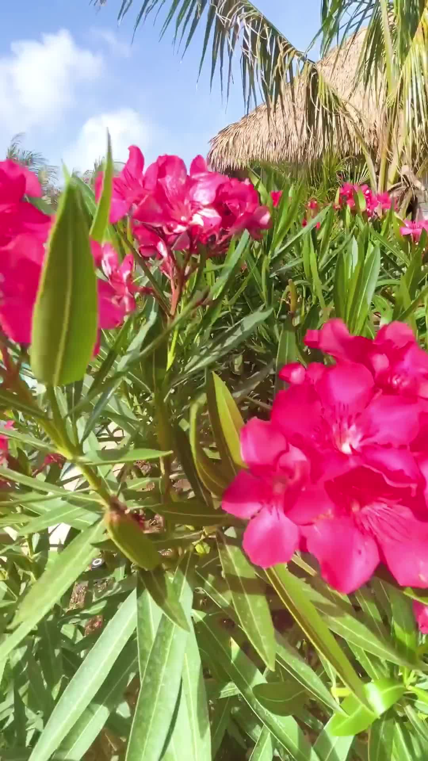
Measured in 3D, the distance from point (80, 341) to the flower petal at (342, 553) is four inches.
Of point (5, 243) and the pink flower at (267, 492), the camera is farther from the pink flower at (267, 492).
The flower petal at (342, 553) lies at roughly eight inches from the camera.
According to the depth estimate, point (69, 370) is seven inches from the camera.
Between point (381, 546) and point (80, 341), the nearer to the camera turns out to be point (80, 341).
